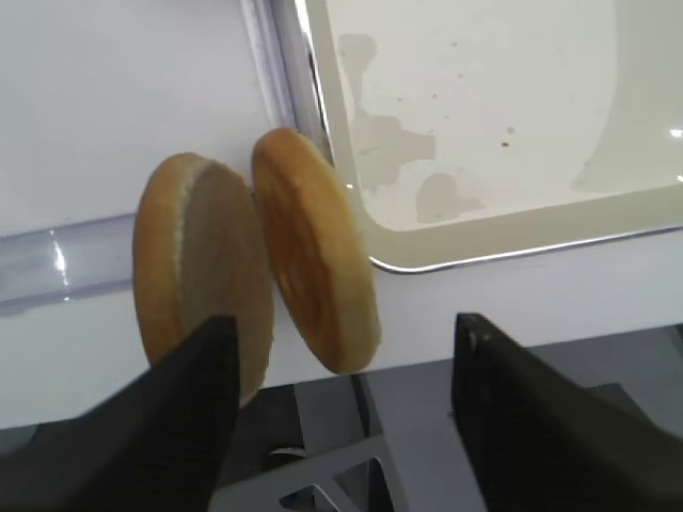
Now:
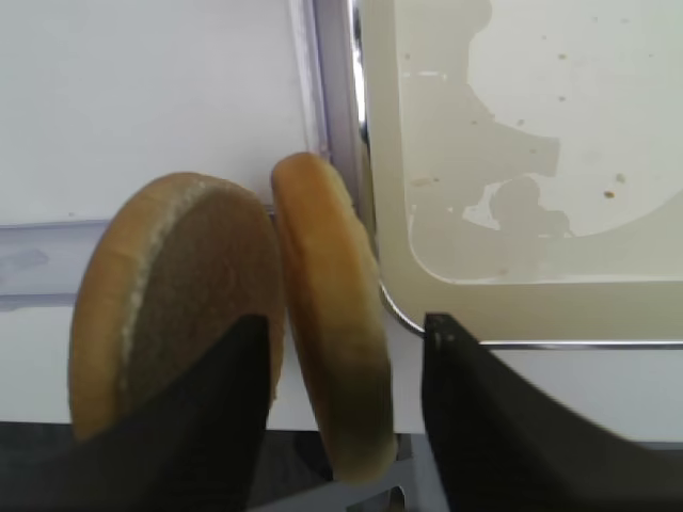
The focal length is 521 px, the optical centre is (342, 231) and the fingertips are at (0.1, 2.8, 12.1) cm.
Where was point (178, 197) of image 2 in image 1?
[192, 166]
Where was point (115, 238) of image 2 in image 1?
[154, 194]
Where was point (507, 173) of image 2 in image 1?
[429, 137]
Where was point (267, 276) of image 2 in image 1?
[254, 242]
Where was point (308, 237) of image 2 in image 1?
[298, 179]
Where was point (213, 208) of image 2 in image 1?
[214, 177]
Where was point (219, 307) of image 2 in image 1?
[227, 258]
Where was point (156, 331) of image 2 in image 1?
[191, 264]
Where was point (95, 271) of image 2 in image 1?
[145, 217]
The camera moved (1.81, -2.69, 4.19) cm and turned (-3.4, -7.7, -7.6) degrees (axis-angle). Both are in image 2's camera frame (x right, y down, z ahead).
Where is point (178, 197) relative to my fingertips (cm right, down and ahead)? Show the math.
Match in image 1: (192, 166)
Lens distortion: small
Corrected for the turn = (192, 166) rotated by (3.4, 7.7, 7.6) degrees = (276, 122)
Parallax in x = 276 - 178 = 98 px
Pixels from centre = 276 - 342 = -66 px
Depth = (focal length · move right - pixels from centre · move ahead) / parallax = (521 · 1.81 - (-66) · 4.19) / 98 = (943.01 - (-276.54)) / 98 = 1219.55 / 98 = 12.4 cm
Right of the camera = (x - centre x) · depth / focal length = (178 - 342) · 12.4 / 521 = -3.9 cm
Down from the camera = (y - centre y) · depth / focal length = (197 - 231) · 12.4 / 521 = -0.8 cm
From the fingertips = (right, down, depth) - fingertips = (-3.9, -0.8, 12.4) - (0.1, 2.8, 12.1) = (-4.0, -3.6, 0.3) cm
Between the fingers? no
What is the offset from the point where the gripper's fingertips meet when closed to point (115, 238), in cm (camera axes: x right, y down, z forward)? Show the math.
Match in image 1: (154, 194)
Lens distortion: small
Corrected for the turn = (154, 194) rotated by (3.4, 7.7, 7.6) degrees = (237, 145)
Parallax in x = 237 - 115 = 122 px
Pixels from centre = 237 - 342 = -105 px
Depth = (focal length · move right - pixels from centre · move ahead) / parallax = (521 · 1.81 - (-105) · 4.19) / 122 = (943.01 - (-439.95)) / 122 = 1382.96 / 122 = 11.3 cm
Right of the camera = (x - centre x) · depth / focal length = (115 - 342) · 11.3 / 521 = -4.9 cm
Down from the camera = (y - centre y) · depth / focal length = (238 - 231) · 11.3 / 521 = 0.2 cm
From the fingertips = (right, down, depth) - fingertips = (-4.9, 0.2, 11.3) - (0.1, 2.8, 12.1) = (-5.0, -2.6, -0.8) cm
Between the fingers? no
